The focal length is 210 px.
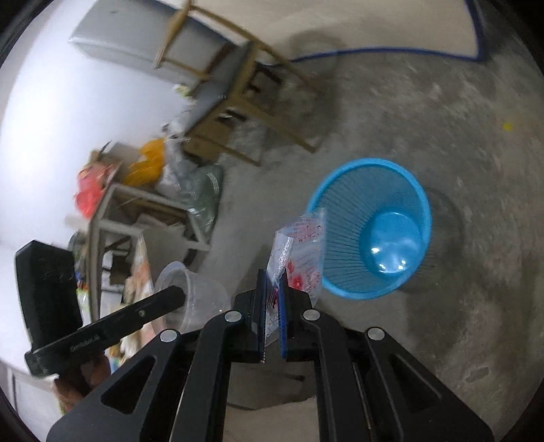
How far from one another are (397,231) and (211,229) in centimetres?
104.9

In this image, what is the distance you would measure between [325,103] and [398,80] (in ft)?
1.10

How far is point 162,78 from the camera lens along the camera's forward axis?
4.532 ft

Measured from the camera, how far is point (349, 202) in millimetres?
460

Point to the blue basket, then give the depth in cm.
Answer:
(374,228), 50.8 cm

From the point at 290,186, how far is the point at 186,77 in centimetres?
125.2

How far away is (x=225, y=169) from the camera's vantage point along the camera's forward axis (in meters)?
1.32

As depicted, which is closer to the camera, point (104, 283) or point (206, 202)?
point (206, 202)

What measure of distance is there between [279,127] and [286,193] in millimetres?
275

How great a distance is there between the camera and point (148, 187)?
162.1 cm

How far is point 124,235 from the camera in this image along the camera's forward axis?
1.79 meters

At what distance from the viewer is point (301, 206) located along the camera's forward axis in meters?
0.75

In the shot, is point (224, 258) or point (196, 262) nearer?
point (224, 258)

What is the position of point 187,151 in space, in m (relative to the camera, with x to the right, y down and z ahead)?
(-0.567, -0.506, 1.312)

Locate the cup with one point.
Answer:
(194, 292)

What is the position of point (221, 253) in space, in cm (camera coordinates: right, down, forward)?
(-25.9, 15.6, 110.7)

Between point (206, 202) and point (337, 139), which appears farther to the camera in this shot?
point (206, 202)

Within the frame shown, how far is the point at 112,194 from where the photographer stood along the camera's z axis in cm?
111.3

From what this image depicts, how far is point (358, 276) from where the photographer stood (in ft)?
1.36
